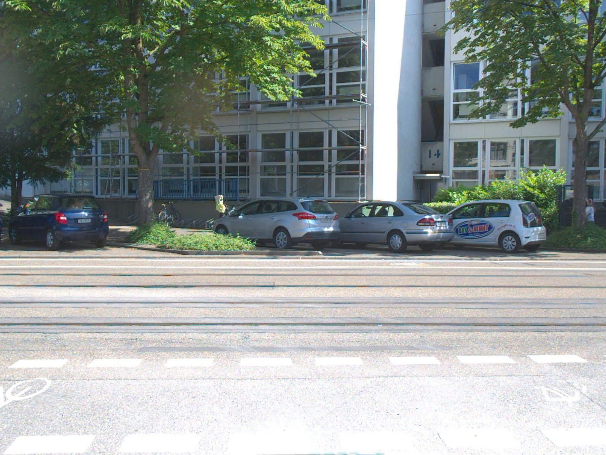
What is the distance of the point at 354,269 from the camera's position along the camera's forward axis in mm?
12827

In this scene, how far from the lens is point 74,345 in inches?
252

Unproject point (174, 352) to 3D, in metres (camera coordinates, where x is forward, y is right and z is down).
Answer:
(6.15, -1.29, 1.19)

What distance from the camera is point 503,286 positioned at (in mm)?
10463

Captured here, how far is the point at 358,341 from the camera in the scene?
21.5 feet

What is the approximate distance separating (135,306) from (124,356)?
242 cm

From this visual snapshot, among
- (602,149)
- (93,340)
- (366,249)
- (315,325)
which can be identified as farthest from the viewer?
(602,149)

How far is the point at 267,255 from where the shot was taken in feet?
52.0

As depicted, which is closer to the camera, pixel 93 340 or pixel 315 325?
pixel 93 340

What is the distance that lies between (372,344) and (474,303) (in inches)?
109

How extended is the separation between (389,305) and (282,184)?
1925cm

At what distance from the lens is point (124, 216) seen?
28.8m

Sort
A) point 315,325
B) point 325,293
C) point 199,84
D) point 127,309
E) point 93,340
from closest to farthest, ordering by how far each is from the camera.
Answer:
point 93,340
point 315,325
point 127,309
point 325,293
point 199,84

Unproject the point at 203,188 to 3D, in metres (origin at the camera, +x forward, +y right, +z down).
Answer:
(27.00, -4.39, -1.65)

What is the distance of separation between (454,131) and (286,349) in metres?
26.3

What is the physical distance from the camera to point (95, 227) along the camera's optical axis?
56.0 ft

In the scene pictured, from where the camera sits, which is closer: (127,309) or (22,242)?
(127,309)

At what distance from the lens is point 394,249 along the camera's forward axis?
17.2m

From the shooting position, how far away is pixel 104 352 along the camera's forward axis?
20.0 ft

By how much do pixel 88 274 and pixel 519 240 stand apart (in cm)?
1150

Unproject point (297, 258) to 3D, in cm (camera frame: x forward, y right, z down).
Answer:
(1566, -14, 76)

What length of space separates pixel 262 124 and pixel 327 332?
21.2 meters

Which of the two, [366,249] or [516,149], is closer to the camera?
[366,249]
